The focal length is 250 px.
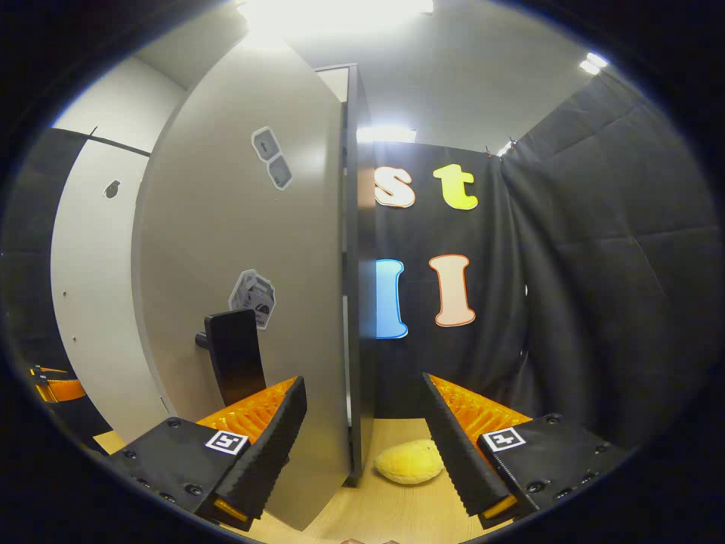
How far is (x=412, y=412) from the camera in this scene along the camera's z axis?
2.623 ft

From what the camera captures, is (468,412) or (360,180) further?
(360,180)

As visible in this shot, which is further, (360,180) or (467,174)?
(467,174)

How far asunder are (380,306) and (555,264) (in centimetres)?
64.3

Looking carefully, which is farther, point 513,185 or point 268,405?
point 513,185

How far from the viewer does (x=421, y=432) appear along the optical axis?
628mm

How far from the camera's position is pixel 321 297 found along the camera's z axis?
0.245 meters

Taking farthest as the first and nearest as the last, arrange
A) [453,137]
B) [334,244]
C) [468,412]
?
[453,137] → [334,244] → [468,412]

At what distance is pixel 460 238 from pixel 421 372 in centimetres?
61.6

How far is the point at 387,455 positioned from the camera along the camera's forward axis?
42.3 centimetres

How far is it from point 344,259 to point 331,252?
2.9cm

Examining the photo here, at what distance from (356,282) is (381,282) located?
1.566ft

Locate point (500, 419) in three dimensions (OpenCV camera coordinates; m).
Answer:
(0.062, 0.075, 0.075)

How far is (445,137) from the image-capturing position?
1.060 meters

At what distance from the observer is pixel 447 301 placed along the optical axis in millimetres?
852

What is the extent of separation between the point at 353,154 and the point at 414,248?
0.622m

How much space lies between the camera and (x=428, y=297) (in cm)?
84.5

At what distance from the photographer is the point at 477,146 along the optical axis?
1.003m

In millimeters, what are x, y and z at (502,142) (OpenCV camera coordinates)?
(760, -805, 956)

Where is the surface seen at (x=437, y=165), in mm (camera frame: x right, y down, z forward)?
(339, -549, 947)

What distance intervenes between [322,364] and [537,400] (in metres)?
0.924

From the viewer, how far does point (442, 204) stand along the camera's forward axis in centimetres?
91.3

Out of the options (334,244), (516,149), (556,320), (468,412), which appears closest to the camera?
(468,412)
